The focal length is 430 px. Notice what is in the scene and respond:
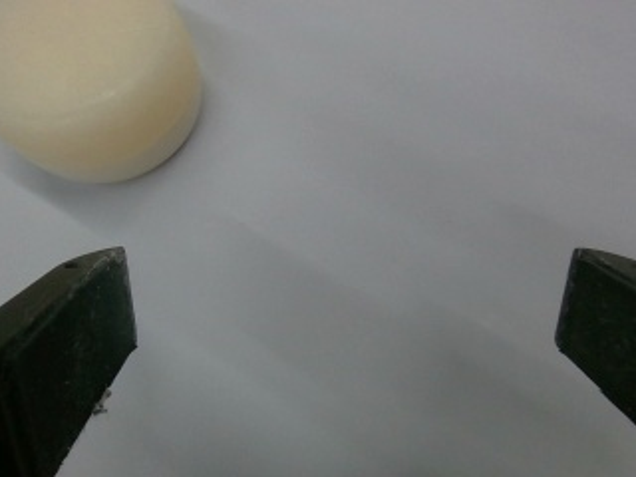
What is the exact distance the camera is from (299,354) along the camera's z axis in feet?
0.404

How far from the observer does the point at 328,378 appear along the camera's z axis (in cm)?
12.1

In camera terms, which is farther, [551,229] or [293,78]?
[293,78]

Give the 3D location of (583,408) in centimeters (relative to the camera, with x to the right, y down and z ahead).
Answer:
(7.2, 4.6, 11.7)

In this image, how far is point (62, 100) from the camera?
0.357 ft

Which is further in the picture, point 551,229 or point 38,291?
point 551,229

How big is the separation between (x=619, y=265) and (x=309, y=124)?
10.0 cm

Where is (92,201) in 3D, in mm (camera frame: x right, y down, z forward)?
(-75, -12, 141)

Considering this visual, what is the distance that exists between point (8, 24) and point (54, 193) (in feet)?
0.168

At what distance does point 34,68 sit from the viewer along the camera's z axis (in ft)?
0.365

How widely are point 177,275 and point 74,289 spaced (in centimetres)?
6.0

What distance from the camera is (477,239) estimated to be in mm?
133

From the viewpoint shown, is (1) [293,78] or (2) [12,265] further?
(1) [293,78]

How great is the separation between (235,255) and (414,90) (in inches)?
3.33

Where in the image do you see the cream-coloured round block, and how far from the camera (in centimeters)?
[82, 84], 11.0 centimeters

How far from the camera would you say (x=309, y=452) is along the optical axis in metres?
0.115

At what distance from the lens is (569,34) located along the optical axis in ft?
0.520

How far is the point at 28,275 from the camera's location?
0.432 ft
